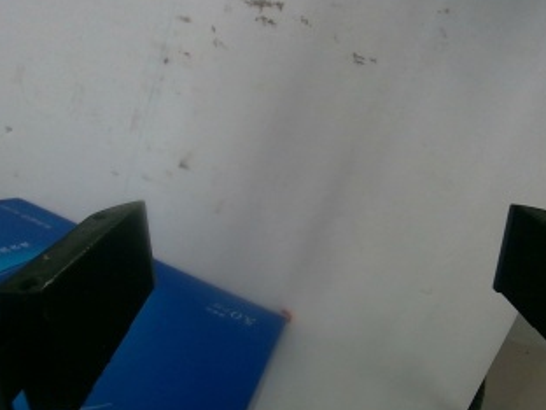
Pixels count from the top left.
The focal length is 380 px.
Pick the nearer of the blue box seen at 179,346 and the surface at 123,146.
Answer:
Closer: the blue box seen at 179,346
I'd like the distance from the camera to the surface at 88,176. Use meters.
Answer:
It's about 0.304 m away.
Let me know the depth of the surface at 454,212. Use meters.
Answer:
The surface at 454,212 sits about 0.250 m away.
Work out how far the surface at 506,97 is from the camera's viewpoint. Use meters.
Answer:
Estimated at 0.234 m.
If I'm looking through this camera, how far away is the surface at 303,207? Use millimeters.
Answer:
It's 270 mm away.
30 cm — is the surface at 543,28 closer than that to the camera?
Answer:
yes
